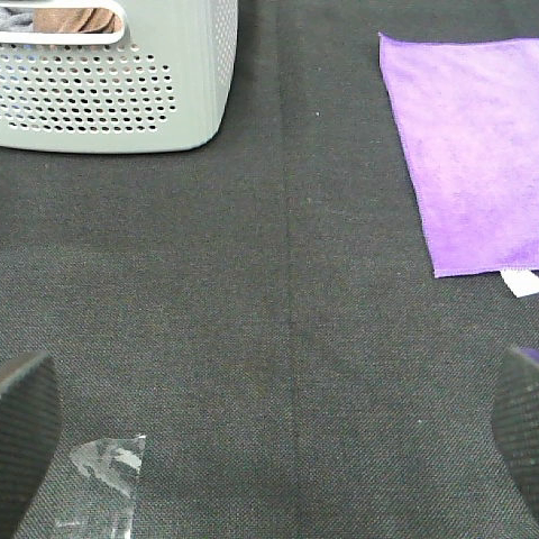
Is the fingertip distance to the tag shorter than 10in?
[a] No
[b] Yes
a
